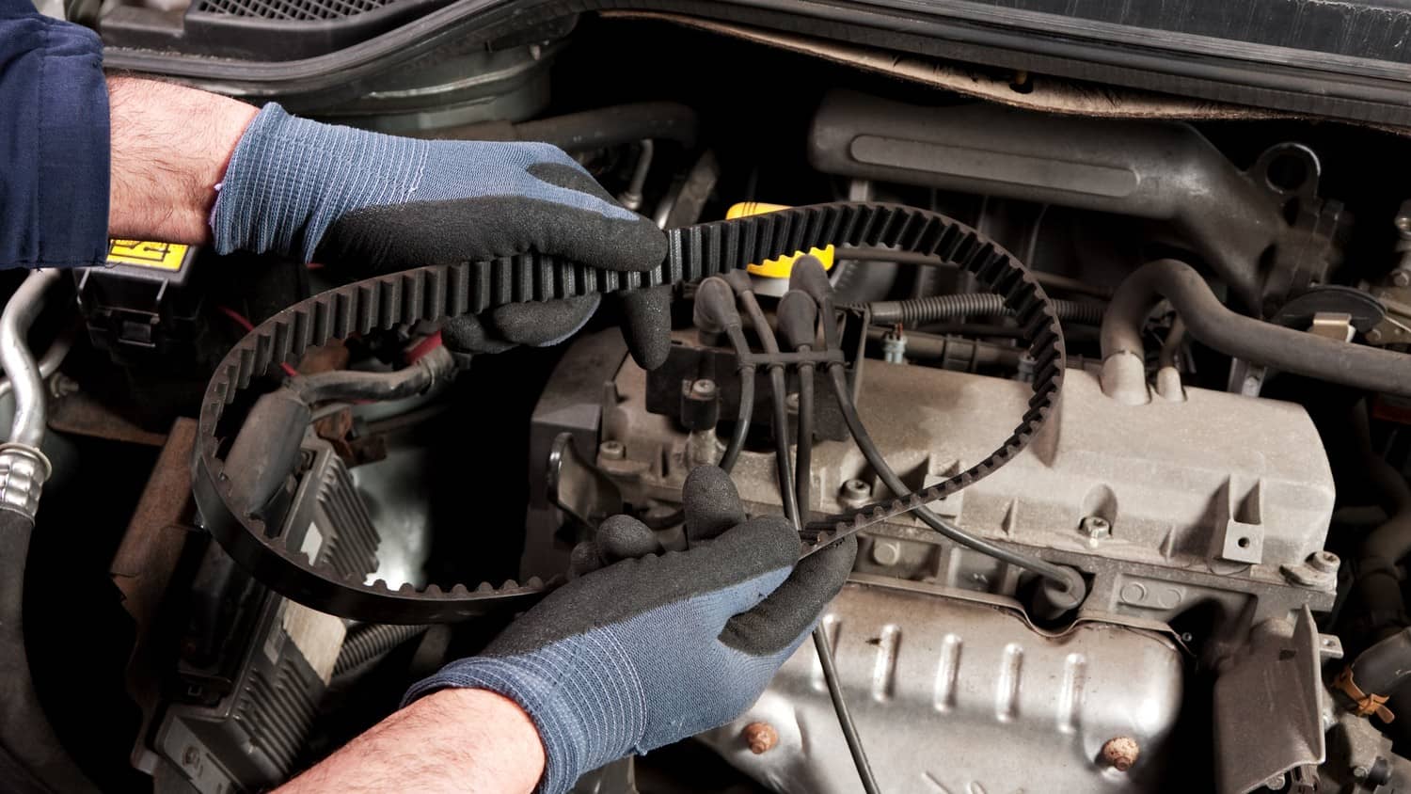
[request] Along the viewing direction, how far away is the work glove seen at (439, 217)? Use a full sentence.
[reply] The depth of the work glove seen at (439, 217) is 0.687 metres.
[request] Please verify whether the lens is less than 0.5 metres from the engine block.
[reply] No
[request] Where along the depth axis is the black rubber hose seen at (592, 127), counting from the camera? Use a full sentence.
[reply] From the viewpoint of this photo, the black rubber hose seen at (592, 127) is 0.909 metres away.
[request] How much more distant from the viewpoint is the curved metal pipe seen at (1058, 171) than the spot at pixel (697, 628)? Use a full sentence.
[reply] Depth-wise, the curved metal pipe seen at (1058, 171) exceeds the spot at pixel (697, 628) by 0.193 metres.
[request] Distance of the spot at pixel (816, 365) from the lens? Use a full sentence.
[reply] Along the camera's viewing axis, the spot at pixel (816, 365) is 0.743 metres out.
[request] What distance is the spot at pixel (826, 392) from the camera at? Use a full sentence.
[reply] From where the picture was taken, the spot at pixel (826, 392) is about 0.749 metres away.
